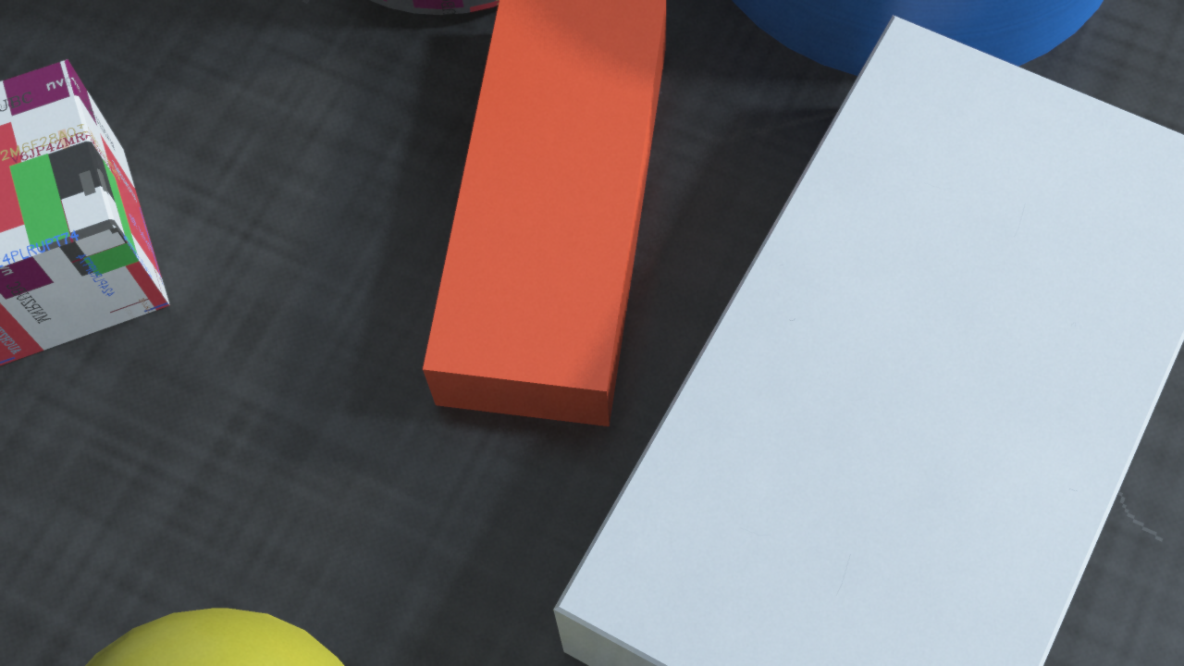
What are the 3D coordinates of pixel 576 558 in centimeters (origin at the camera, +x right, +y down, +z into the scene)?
(-0.3, 4.8, 31.6)

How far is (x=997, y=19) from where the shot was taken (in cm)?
34.1

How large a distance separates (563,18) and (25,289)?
0.14 m

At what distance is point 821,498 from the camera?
281 millimetres

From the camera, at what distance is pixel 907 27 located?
1.066ft

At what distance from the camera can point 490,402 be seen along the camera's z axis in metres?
0.33

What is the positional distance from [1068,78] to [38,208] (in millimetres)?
242

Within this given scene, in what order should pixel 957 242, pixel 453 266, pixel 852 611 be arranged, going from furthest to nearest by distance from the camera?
pixel 453 266, pixel 957 242, pixel 852 611

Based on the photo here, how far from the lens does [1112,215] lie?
30.4 centimetres

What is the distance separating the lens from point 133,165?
362 mm

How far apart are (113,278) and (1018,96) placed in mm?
201

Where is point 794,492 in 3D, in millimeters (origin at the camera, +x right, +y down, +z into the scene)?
(39, 30, 281)

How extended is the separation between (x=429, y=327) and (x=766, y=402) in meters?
0.09

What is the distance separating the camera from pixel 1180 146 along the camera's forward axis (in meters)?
0.31

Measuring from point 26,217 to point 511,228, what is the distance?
10.2cm

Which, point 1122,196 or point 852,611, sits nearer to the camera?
point 852,611

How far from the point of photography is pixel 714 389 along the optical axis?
29.1 centimetres

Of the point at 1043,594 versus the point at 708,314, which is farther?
the point at 708,314

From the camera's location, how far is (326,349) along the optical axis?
0.34 m

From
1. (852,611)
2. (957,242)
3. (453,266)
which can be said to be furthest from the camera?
(453,266)

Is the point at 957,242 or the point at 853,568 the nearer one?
the point at 853,568

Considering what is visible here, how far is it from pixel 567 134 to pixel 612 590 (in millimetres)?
112

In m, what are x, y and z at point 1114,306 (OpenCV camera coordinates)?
(0.104, -0.005, 0.295)
